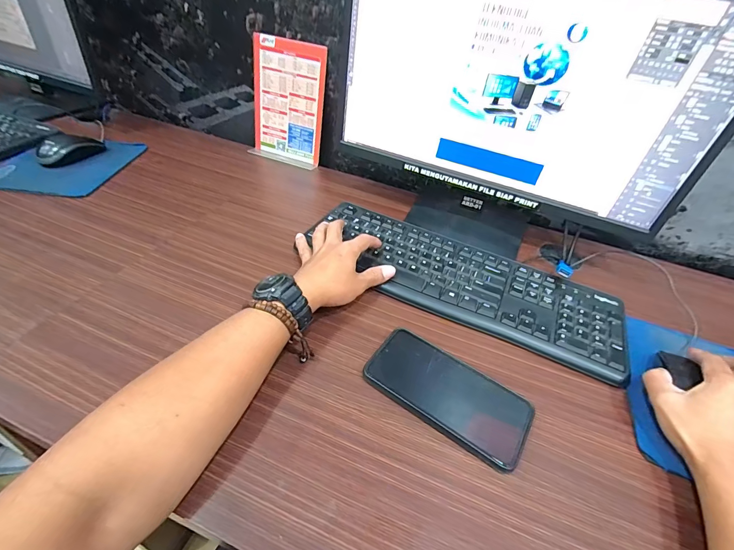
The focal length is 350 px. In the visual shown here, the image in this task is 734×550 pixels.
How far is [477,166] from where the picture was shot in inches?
21.36

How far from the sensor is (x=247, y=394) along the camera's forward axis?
31.0 cm

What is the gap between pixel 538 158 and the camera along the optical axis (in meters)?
0.50

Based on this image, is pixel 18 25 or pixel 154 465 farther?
pixel 18 25

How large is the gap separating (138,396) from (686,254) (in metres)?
0.82

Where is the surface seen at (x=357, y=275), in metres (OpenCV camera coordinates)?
(-0.012, 0.001, 0.424)

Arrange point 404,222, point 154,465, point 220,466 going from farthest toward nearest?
point 404,222
point 220,466
point 154,465

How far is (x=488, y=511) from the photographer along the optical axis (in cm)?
28.8

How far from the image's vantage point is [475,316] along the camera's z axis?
43.5 centimetres

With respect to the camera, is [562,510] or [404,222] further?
[404,222]

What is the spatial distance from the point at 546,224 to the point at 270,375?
0.57 metres

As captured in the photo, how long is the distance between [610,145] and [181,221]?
60.8 centimetres

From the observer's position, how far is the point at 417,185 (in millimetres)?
728

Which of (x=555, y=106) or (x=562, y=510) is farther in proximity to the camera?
(x=555, y=106)

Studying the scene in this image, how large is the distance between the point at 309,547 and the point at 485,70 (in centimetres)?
55.4

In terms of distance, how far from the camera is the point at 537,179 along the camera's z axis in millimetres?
512

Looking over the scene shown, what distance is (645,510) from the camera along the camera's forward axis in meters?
0.30

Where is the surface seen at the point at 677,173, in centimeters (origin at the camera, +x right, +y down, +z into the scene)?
(38.9, -12.7, 44.2)

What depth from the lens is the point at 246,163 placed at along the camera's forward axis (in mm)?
727

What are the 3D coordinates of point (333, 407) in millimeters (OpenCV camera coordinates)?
(-33, 128, 342)

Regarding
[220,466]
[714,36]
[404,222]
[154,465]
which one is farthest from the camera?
[404,222]

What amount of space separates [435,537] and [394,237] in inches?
14.55

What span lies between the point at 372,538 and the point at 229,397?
15.4 centimetres
